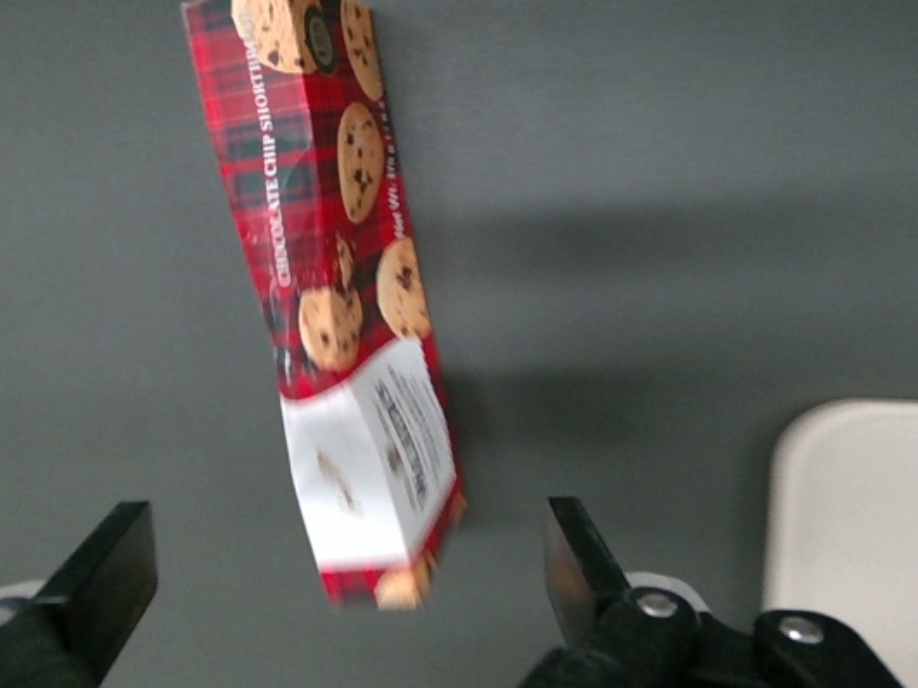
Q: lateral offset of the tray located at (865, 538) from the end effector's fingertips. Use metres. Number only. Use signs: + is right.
0.24
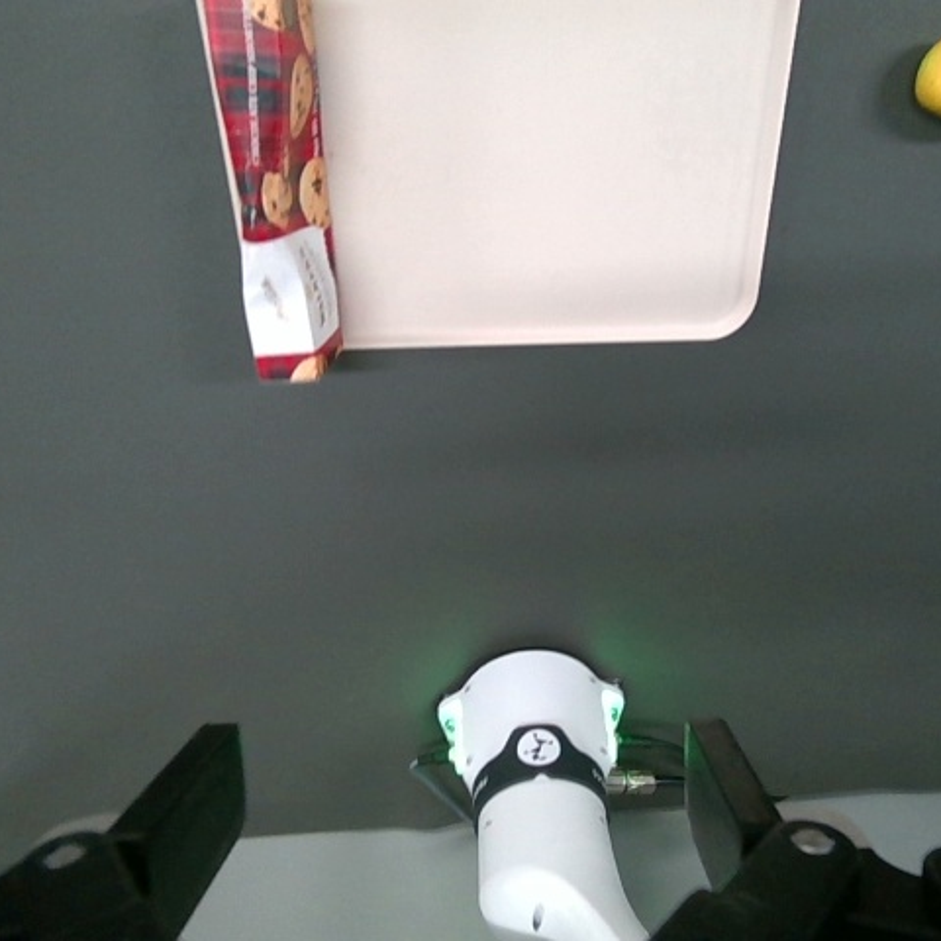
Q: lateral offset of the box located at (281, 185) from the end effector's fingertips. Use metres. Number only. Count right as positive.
-0.13
